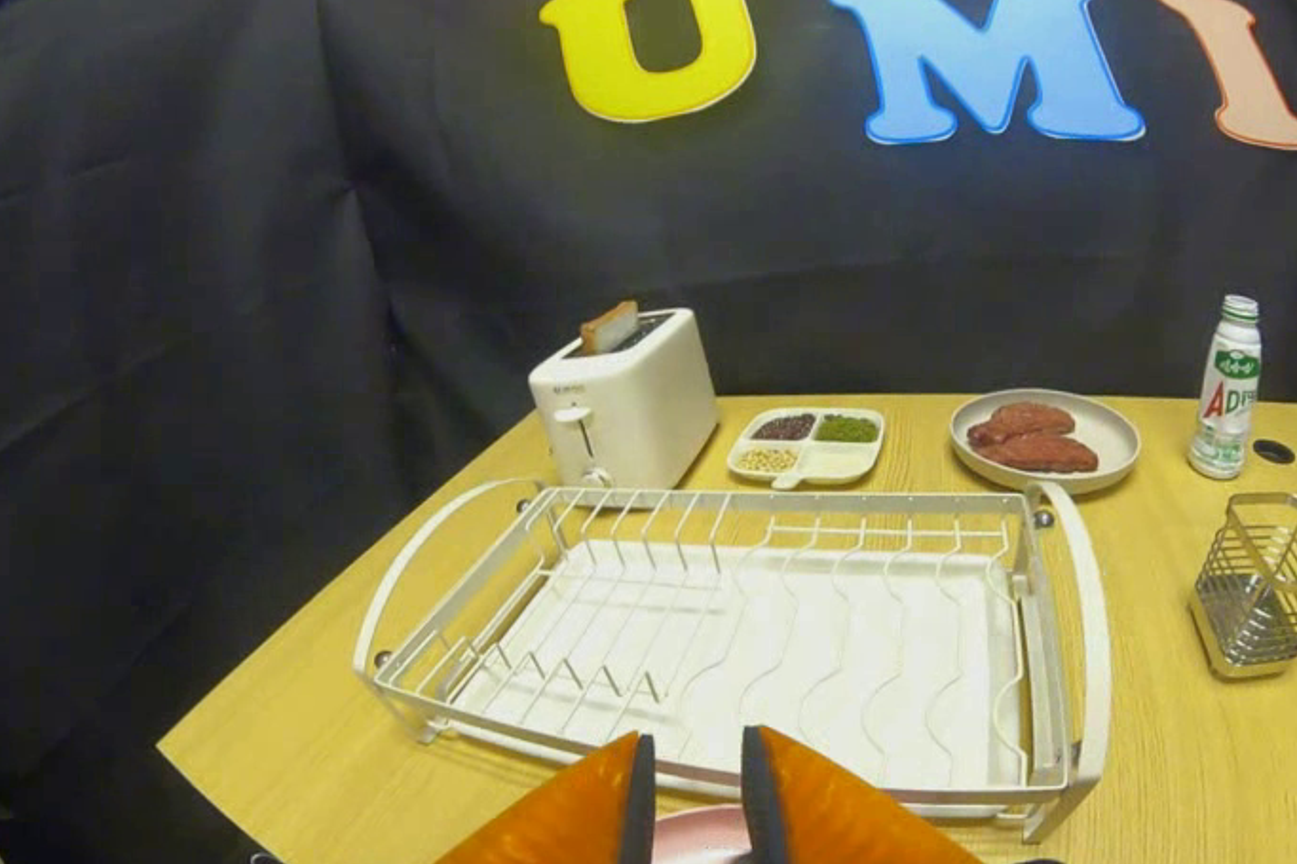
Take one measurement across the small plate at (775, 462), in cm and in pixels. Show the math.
Real span: about 15.8 cm
Edge pixels: (732, 448), (880, 448)
Apparent span = 880 - 732 = 148 px
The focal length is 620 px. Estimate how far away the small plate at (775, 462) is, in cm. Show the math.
Depth = focal length * real span / apparent span = 620 * 15.8 / 148 = 66.2 cm
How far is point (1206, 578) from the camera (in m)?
0.315
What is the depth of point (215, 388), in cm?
71.5
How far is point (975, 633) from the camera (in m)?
0.362
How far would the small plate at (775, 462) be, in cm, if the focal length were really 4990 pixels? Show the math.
Depth = focal length * real span / apparent span = 4990 * 15.8 / 148 = 532.7 cm
